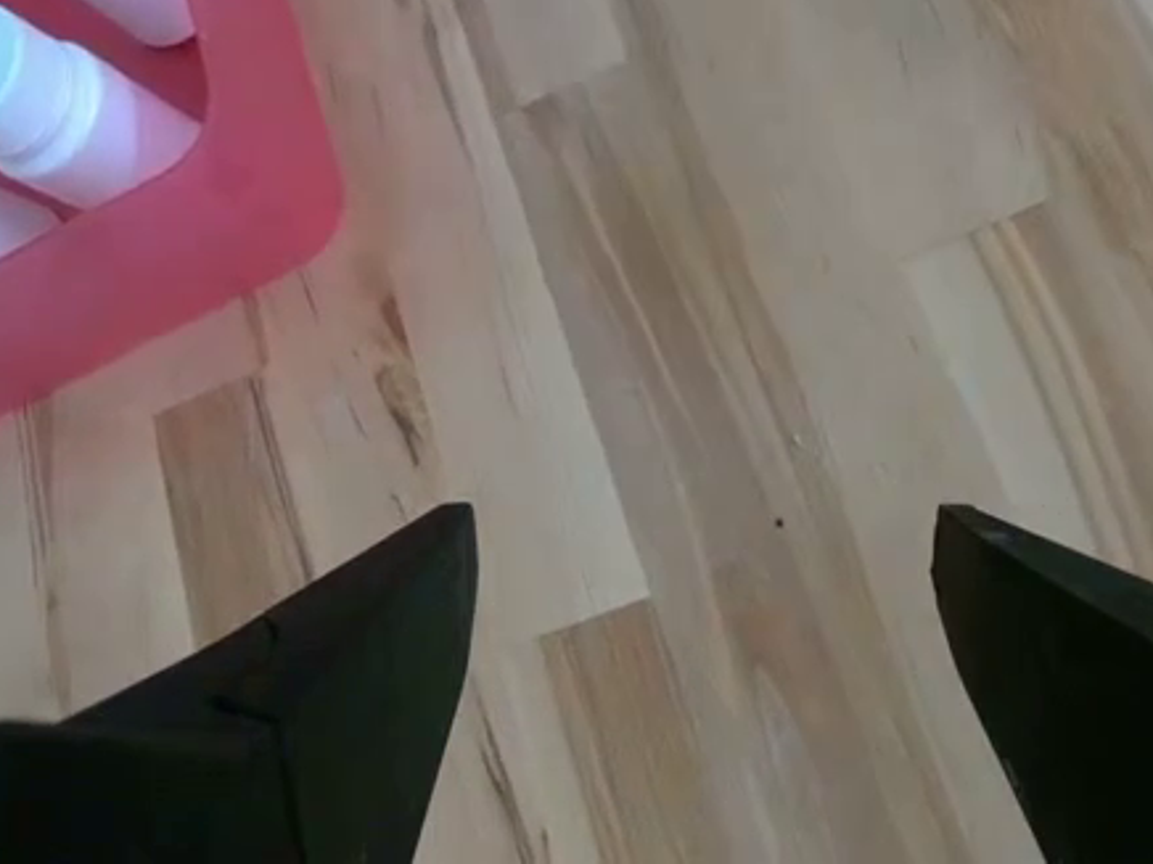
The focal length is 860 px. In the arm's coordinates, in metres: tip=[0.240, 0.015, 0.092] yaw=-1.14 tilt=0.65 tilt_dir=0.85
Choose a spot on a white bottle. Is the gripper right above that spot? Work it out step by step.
White bottle: at (14, 93)
Spot straight below the gripper: (810, 561)
Error right in the image: about -0.181 m
Error up in the image: about 0.113 m
Image right, in the arm's axes = (cos(yaw), sin(yaw)) = (cos(-1.14), sin(-1.14)) = (0.418, -0.909)
Image up, in the arm's axes = (-sin(yaw), cos(yaw)) = (0.909, 0.418)
Move = error right * image right + error up * image up = -0.181 * (0.418, -0.909) + 0.113 * (0.909, 0.418) = (0.027, 0.212) m
Goal = tip + move = (0.240, 0.015) + (0.027, 0.212) = (0.267, 0.227) m
Length of the move = sqrt(0.027^2 + 0.212^2) = 0.214 m
Lined up (within 0.02 m)? 0.214 >= 0.02, so no
